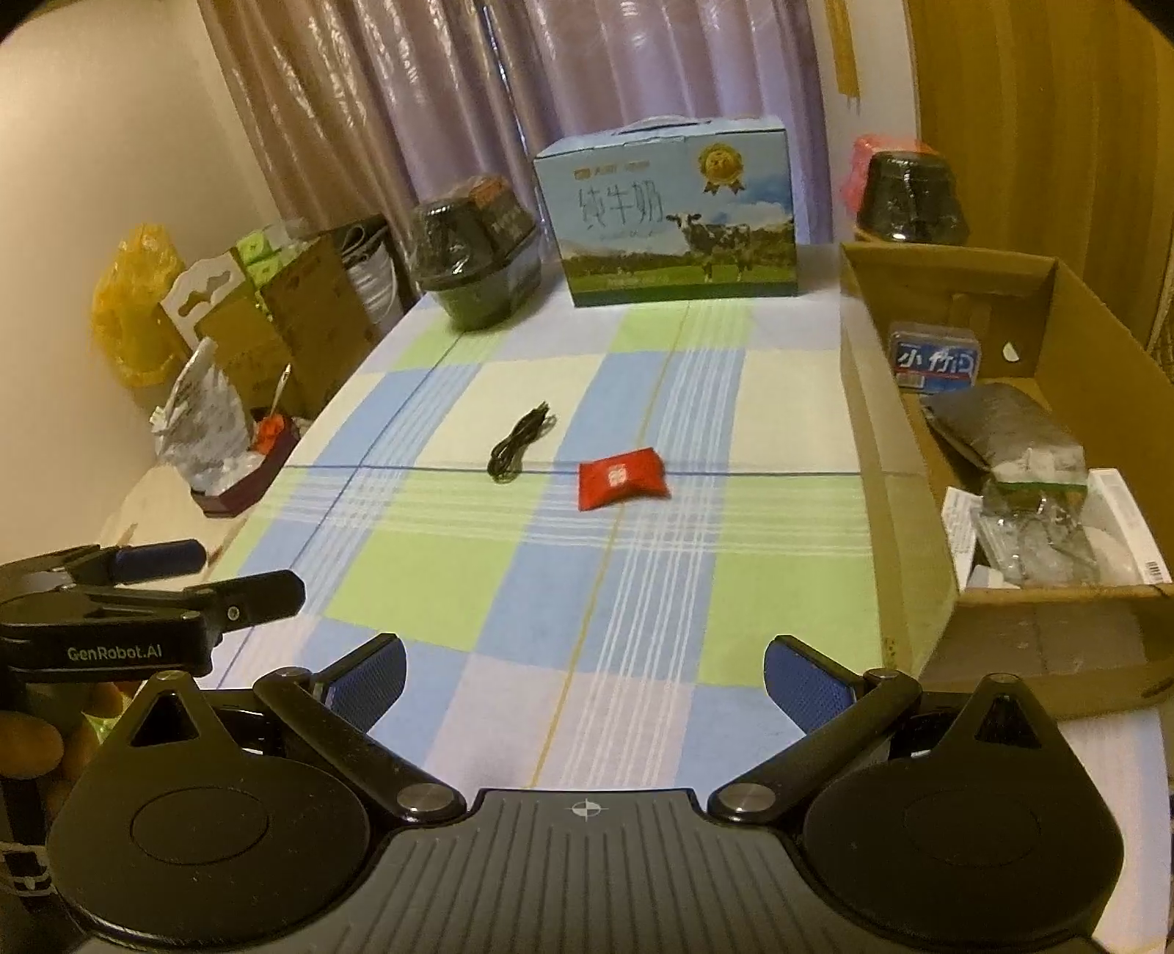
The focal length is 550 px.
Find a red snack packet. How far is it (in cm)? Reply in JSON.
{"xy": [625, 475], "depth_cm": 39.8}
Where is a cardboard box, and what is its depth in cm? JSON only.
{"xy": [662, 210], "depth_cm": 50.9}
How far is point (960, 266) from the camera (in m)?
0.327
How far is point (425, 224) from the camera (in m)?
0.542
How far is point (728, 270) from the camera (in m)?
0.543
